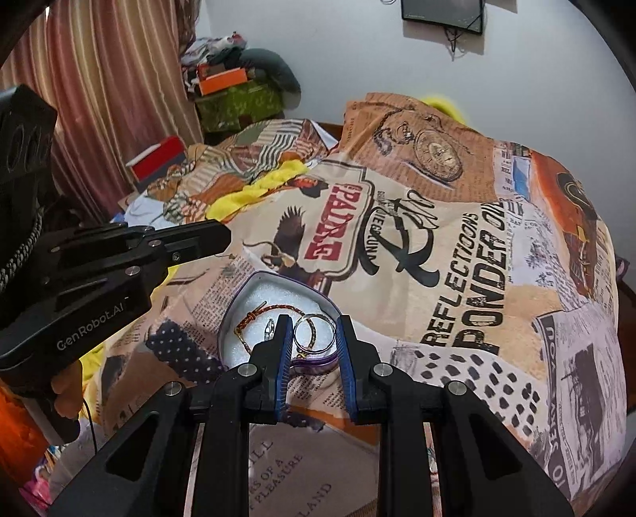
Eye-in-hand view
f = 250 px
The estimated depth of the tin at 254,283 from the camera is 216 millimetres.
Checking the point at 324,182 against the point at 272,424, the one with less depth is the point at 272,424.
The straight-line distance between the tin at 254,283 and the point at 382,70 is 1405 millimetres.
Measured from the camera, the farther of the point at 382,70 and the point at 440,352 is the point at 382,70.
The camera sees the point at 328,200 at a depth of 308 millimetres.
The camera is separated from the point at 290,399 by 173 millimetres.
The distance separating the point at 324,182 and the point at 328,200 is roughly 40 millimetres.
